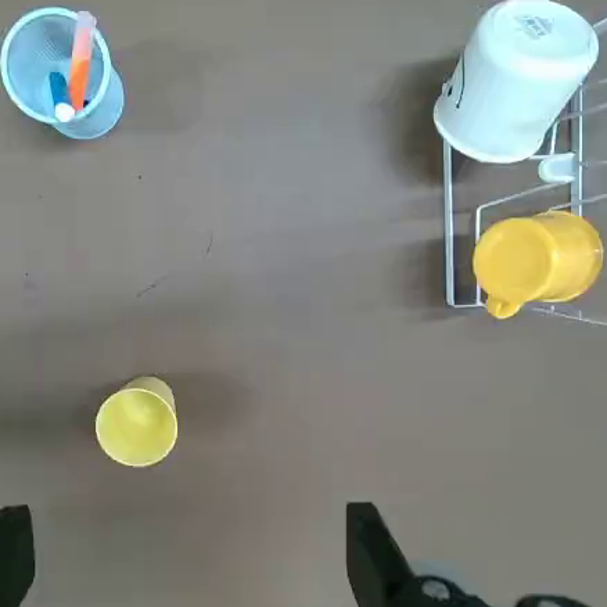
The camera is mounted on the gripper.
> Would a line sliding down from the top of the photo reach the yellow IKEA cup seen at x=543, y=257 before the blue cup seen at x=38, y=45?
no
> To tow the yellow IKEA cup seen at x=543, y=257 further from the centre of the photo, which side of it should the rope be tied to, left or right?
right
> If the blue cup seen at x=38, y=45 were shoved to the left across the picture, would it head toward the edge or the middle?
the edge
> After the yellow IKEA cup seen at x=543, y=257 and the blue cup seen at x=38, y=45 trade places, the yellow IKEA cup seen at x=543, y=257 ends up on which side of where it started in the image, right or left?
left
